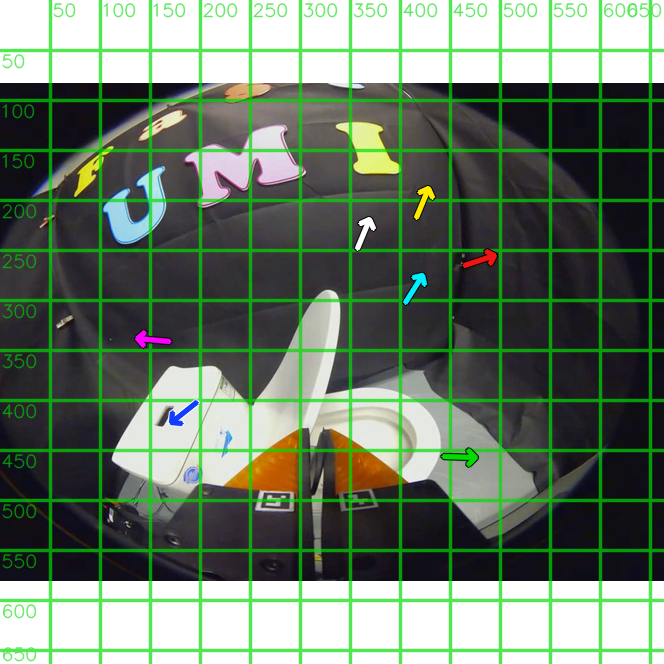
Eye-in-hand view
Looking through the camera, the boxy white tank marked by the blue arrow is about 347mm away.
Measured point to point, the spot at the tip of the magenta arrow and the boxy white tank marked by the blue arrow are 715mm apart.
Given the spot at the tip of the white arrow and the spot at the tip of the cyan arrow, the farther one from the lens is the spot at the tip of the cyan arrow.
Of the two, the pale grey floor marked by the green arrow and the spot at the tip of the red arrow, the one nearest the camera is the spot at the tip of the red arrow.
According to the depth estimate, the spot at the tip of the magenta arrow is 744mm from the camera.
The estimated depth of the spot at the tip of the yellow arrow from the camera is 601mm.
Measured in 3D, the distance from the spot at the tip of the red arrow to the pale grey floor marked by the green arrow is 1019mm.
